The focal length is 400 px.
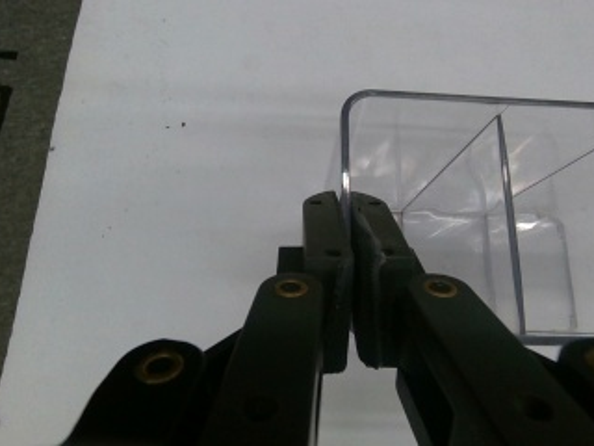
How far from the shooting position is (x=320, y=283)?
0.249ft

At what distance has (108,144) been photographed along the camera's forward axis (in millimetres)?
207

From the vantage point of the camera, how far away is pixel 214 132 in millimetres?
207

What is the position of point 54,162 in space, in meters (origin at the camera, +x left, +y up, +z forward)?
(0.121, 0.030, 0.206)

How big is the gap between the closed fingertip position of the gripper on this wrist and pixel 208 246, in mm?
100

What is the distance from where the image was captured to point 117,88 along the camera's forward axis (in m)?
0.214

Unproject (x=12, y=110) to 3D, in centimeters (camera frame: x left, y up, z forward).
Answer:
(74.2, 29.3, 107.5)

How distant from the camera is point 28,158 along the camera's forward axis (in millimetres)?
1039

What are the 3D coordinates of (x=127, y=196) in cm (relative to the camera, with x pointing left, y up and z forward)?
(8.2, 1.3, 19.9)

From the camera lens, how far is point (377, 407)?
17.7 cm

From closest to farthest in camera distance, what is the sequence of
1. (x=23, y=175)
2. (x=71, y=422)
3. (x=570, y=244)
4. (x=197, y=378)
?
(x=197, y=378), (x=71, y=422), (x=570, y=244), (x=23, y=175)

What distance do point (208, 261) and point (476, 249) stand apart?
0.420 feet

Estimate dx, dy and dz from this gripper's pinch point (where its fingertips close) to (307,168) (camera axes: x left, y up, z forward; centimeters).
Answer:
(0.9, 3.0, 9.2)

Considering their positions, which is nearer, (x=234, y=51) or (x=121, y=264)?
(x=121, y=264)

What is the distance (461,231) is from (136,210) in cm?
15.7

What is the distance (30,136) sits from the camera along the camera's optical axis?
1.054 metres

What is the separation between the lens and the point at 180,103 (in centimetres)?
21.0

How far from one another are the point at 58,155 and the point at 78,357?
100 millimetres

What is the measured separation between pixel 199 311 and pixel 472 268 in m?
0.130

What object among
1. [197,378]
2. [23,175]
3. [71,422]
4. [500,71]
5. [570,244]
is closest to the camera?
[197,378]

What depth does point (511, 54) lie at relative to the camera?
222 millimetres

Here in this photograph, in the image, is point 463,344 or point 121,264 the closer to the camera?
point 463,344

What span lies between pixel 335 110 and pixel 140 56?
10.8 centimetres

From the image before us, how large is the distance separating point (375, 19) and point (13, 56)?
125.2cm

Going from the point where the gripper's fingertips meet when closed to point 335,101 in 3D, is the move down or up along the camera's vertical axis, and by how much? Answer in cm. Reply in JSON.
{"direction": "up", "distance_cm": 6.6}

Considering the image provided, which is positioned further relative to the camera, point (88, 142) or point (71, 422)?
point (88, 142)

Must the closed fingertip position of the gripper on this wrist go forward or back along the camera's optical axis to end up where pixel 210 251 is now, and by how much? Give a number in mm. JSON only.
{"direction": "forward", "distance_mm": 81}
